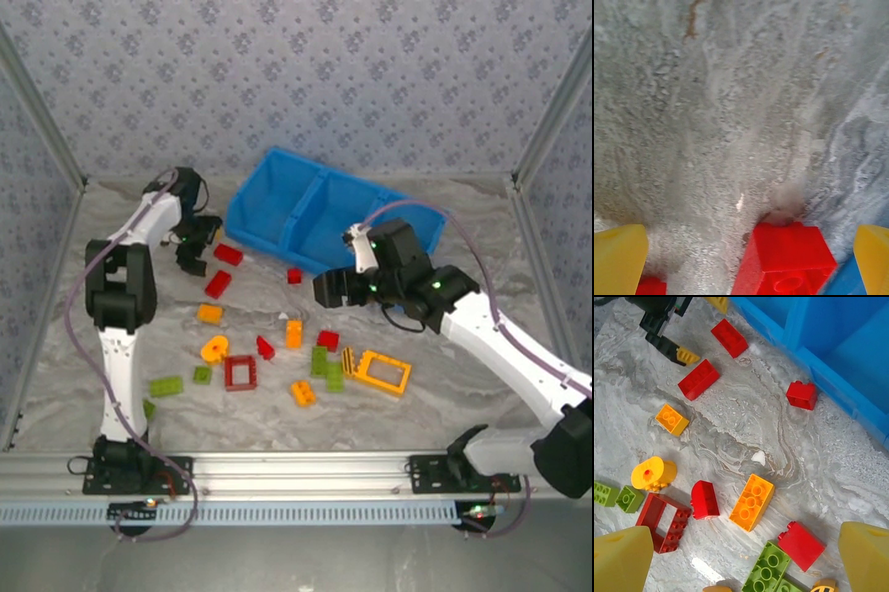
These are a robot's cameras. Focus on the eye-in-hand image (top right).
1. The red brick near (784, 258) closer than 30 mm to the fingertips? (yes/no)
yes
